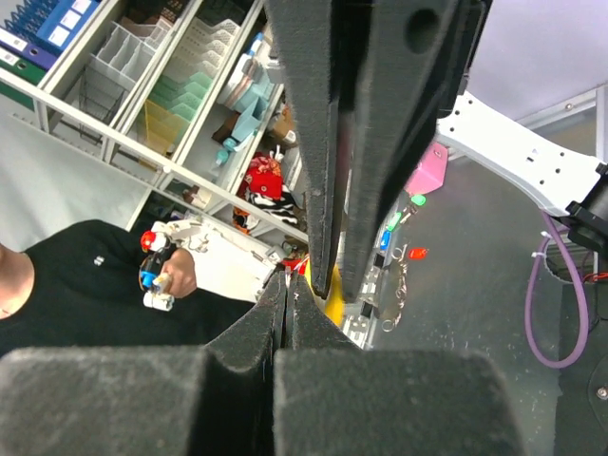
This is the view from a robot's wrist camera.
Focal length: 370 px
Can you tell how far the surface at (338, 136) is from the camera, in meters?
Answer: Approximately 0.107 m.
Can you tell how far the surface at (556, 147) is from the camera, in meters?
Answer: Approximately 0.390 m.
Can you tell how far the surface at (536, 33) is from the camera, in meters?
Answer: Approximately 0.560 m.
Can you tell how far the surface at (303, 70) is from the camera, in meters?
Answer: Approximately 0.098 m.
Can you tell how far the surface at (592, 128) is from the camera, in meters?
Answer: Approximately 0.583 m.
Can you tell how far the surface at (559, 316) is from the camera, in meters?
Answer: Approximately 0.496 m.
